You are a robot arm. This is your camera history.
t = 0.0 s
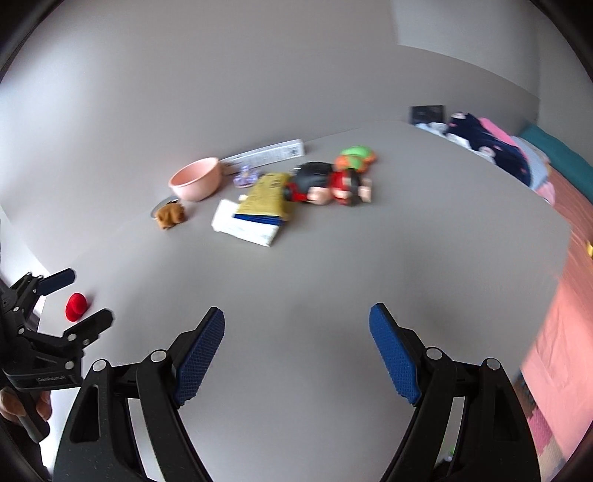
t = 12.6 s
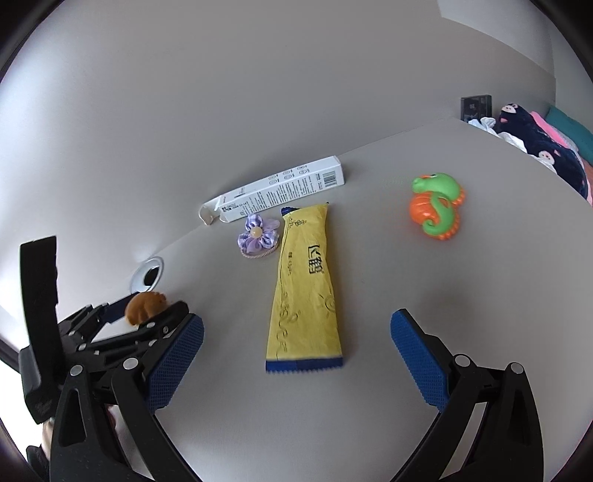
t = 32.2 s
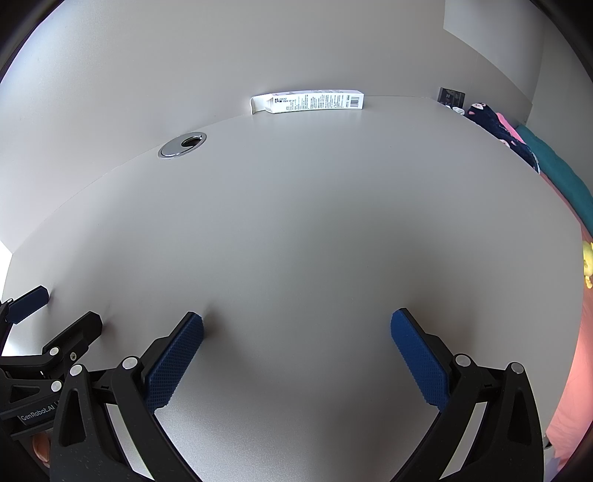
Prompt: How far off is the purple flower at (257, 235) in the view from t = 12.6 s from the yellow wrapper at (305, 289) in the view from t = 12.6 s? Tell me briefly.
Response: It comes to 8.5 cm.

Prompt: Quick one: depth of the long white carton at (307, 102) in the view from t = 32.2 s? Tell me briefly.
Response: Roughly 27.8 cm from the viewpoint.

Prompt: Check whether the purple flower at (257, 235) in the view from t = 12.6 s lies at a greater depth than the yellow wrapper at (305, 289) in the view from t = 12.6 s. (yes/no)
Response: Yes.

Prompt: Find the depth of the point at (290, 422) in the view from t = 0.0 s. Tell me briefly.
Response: Somewhere near 12.5 cm.

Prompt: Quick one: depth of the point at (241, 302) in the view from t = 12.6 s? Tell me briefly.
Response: It's roughly 18.8 cm from the lens.

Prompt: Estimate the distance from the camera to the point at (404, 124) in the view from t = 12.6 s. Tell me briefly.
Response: Somewhere near 30.4 cm.

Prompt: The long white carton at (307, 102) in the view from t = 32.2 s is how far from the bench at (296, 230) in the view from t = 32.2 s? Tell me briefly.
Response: Straight line: 23.6 cm.

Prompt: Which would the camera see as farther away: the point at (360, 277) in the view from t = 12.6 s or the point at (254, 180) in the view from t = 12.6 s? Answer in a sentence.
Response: The farther one is the point at (254, 180) in the view from t = 12.6 s.

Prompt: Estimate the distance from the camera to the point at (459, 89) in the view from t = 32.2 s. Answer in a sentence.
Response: The camera is 43.4 cm from the point at (459, 89) in the view from t = 32.2 s.

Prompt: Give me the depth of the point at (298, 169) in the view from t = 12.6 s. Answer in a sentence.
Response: The point at (298, 169) in the view from t = 12.6 s sits about 24.9 cm away.

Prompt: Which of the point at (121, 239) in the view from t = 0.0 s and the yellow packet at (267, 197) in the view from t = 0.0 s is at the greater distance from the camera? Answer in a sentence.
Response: The farther one is the point at (121, 239) in the view from t = 0.0 s.

